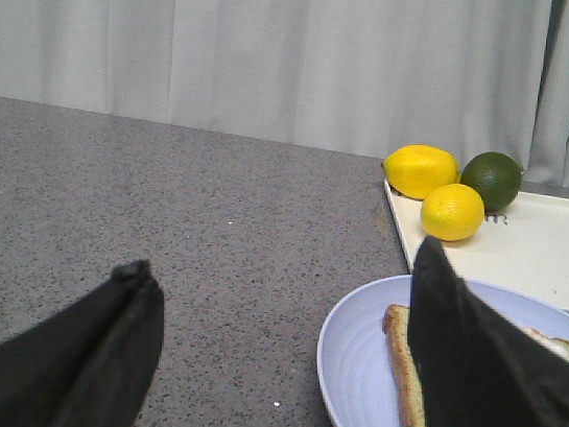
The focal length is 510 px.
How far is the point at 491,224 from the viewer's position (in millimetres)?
569

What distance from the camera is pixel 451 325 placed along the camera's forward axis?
0.311ft

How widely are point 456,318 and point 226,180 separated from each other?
51.6cm

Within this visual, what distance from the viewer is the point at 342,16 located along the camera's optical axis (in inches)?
26.41

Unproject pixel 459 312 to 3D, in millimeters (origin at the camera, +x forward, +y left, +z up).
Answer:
(92, -31, -18)

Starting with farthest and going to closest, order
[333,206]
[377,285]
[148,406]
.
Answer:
[333,206]
[377,285]
[148,406]

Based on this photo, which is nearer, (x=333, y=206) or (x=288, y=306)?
(x=288, y=306)

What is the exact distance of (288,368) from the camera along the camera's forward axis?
1.108ft

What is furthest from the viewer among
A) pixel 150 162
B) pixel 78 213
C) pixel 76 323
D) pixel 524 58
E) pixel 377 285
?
pixel 524 58

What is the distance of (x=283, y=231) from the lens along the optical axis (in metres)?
0.503

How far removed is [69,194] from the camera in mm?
514

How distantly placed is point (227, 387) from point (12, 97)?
2.082ft

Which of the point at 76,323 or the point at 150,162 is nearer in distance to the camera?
the point at 76,323

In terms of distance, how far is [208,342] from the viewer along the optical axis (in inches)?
13.70

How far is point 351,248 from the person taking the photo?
1.602ft

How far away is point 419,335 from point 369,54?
63.5cm

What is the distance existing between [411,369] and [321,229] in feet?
0.723

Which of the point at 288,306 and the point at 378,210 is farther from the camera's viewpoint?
the point at 378,210

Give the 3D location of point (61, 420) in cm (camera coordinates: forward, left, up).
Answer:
(7.3, 3.0, -2.8)

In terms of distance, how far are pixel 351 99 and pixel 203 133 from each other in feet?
0.720

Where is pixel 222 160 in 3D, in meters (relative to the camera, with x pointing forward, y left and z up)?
(0.654, 0.079, 0.068)

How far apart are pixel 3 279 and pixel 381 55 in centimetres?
52.5

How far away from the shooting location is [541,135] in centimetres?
71.5
